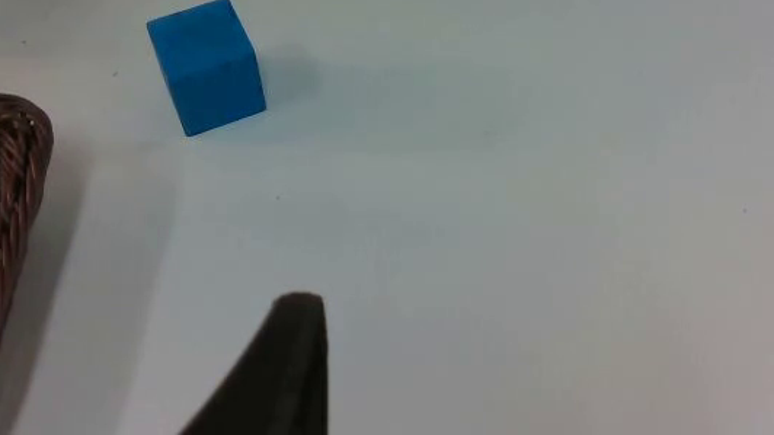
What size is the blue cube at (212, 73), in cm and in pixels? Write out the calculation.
Actual size ≈ 6.8 cm
Opposite edges: (190, 9), (229, 123)
Apparent size = √((229 − 190)² + (123 − 9)²) = 120 px
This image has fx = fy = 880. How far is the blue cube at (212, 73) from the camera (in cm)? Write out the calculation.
Distance = focal length × actual size ÷ apparent size = 880 × 6.8 ÷ 120 = 49.9 cm
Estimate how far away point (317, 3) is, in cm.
57.2
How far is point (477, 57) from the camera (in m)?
0.535
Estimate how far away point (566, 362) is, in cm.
40.7
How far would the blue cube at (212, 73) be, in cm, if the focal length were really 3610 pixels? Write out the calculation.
Distance = focal length × actual size ÷ apparent size = 3610 × 6.8 ÷ 120 = 204.6 cm
